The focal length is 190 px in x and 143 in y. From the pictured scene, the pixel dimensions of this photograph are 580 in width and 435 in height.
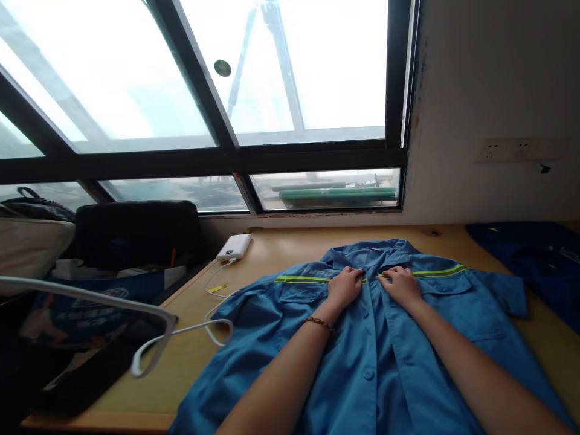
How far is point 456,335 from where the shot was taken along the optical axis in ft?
0.78

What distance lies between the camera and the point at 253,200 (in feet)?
2.62

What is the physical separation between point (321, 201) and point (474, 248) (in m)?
0.58

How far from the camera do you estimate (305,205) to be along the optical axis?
2.690ft

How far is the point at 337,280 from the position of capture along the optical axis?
0.42m

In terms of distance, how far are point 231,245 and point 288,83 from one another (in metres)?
1.07

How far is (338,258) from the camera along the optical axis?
0.51m

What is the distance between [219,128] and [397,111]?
54.1 centimetres

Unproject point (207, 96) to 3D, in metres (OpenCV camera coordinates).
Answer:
(-0.215, -0.444, 0.614)

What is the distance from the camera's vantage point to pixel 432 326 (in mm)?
264

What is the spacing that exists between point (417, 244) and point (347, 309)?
0.37 m

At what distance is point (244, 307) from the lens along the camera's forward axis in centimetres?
42.3

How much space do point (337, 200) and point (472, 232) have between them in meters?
0.52

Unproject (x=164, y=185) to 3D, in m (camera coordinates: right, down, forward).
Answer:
(-0.681, -0.244, 1.381)

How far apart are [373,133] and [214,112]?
1.557 ft

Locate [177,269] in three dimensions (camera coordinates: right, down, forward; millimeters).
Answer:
(-400, 261, 900)

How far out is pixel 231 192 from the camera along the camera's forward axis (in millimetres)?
1124

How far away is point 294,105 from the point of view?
3.467 feet
